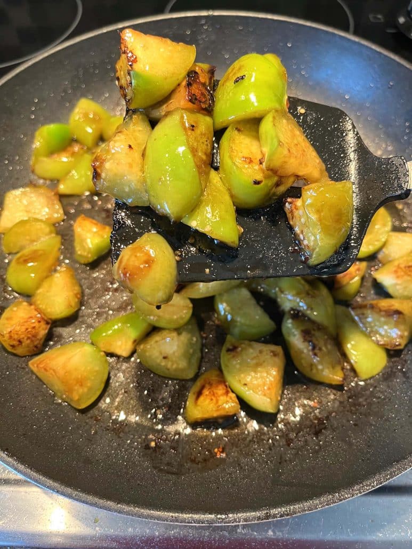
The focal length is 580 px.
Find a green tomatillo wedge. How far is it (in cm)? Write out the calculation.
Location: (178, 162)
Edge pixels: (168, 217), (188, 111)
Size in pixels = sqrt((188 - 168)**2 + (217 - 111)**2) = 108 px
Physical size ~ 4.8 cm
Depth = focal length * physical size / size in pixels = 580 * 4.8 / 108 = 25.8 cm
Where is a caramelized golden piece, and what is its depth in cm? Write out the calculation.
Location: (210, 399)
Edge pixels: (185, 418), (228, 385)
Size in pixels = sqrt((228 - 185)**2 + (418 - 385)**2) = 54 px
Physical size ~ 2.7 cm
Depth = focal length * physical size / size in pixels = 580 * 2.7 / 54 = 29.0 cm
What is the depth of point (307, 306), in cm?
31.6
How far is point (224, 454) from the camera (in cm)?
29.0
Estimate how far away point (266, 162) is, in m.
0.26
